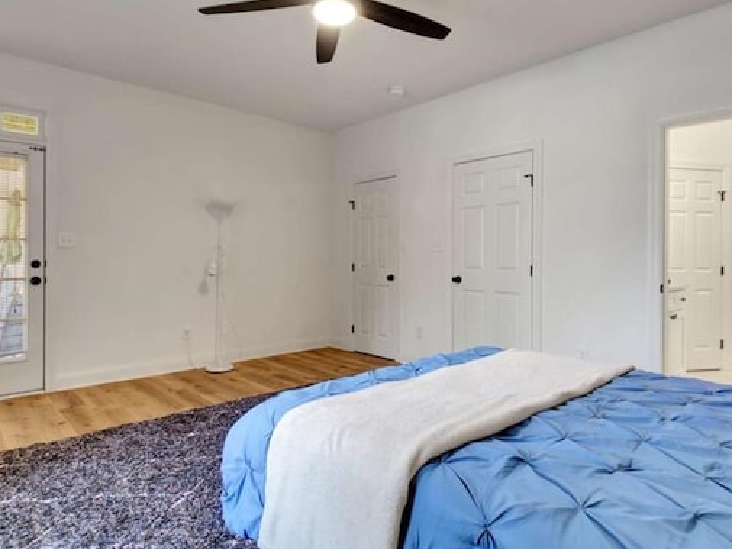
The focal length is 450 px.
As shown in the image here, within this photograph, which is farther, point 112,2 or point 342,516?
point 112,2

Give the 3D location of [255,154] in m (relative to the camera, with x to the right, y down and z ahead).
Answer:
(-1.25, -1.36, 5.07)

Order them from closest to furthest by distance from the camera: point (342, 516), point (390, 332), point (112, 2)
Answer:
point (342, 516)
point (112, 2)
point (390, 332)

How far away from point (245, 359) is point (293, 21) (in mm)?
3401

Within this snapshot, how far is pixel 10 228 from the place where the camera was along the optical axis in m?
3.59

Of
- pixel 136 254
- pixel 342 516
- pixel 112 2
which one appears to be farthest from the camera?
pixel 136 254

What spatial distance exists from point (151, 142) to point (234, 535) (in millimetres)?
3744

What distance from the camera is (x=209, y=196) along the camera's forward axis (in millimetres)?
4702

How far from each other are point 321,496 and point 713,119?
10.9 feet

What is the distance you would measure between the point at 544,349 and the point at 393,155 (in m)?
2.60

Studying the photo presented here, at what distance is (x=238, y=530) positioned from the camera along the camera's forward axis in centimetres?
168

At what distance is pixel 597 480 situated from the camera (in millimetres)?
1052

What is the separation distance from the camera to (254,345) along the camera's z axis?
5.08 metres

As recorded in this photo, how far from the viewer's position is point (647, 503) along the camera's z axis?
947mm

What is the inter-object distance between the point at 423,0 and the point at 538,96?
1472mm

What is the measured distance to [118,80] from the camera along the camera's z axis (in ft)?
13.3

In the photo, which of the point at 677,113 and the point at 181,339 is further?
the point at 181,339

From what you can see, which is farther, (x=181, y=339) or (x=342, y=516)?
(x=181, y=339)

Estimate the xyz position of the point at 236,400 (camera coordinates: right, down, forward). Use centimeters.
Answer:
(-101, 99, 350)

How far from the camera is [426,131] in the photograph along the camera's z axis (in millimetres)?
4643

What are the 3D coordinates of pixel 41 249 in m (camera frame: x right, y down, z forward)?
(-2.70, -0.20, 3.72)

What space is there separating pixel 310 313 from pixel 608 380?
412cm

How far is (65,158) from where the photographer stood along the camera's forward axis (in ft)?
12.5
